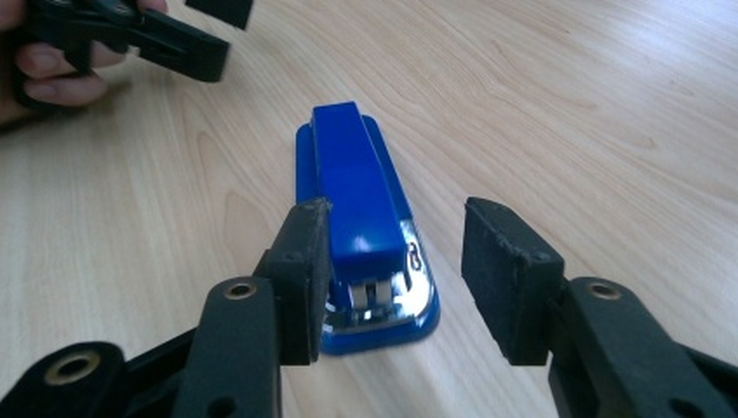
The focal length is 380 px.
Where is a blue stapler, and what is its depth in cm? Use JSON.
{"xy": [383, 312], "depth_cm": 14.6}
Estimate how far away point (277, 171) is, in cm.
21.7
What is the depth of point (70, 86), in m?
0.23
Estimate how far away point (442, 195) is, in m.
0.20
